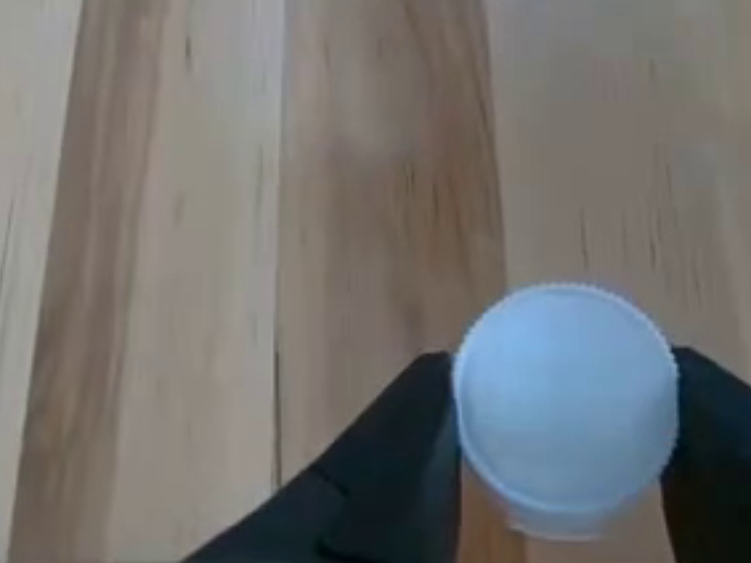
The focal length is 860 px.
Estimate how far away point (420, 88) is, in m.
0.181
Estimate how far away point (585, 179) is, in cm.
17.5
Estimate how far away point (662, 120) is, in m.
0.180
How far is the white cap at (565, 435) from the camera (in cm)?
9.6
